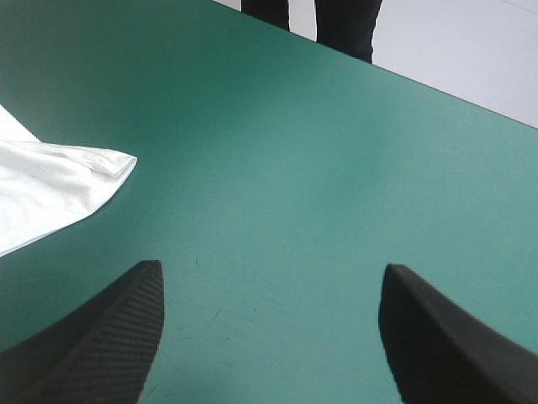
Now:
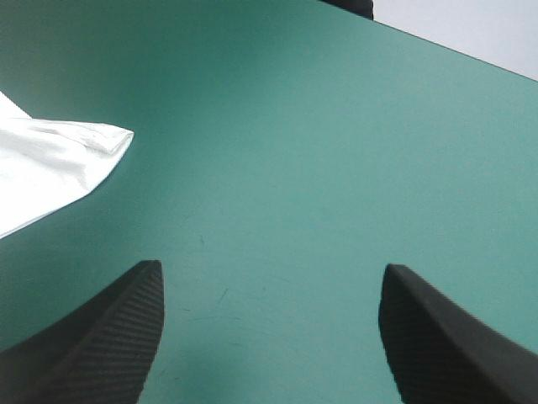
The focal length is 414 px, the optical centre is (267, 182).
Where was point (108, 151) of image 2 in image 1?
[113, 174]
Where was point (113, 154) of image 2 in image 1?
[117, 178]
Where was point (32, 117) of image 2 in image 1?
[41, 141]
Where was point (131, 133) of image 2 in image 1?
[135, 159]
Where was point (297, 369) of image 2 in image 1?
[284, 389]
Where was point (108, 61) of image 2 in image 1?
[115, 92]
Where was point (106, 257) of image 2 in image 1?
[104, 275]
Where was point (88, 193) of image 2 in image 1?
[91, 214]
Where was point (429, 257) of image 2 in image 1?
hidden
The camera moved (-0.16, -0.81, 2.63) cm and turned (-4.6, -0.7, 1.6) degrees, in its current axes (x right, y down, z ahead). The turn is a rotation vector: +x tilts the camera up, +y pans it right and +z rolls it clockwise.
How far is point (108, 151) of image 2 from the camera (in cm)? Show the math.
In image 1: (113, 174)
Lens distortion: small
Corrected for the turn = (113, 174) rotated by (4.6, 0.7, -1.6) degrees = (117, 145)
Disparity in x = 117 − 108 = 9 px, too small to triangulate
Depth by eye ≈ 43.3 cm
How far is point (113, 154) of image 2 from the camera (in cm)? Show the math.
In image 1: (117, 178)
Lens distortion: small
Corrected for the turn = (117, 178) rotated by (4.6, 0.7, -1.6) degrees = (122, 149)
Disparity in x = 122 − 113 = 9 px, too small to triangulate
Depth by eye ≈ 43.3 cm
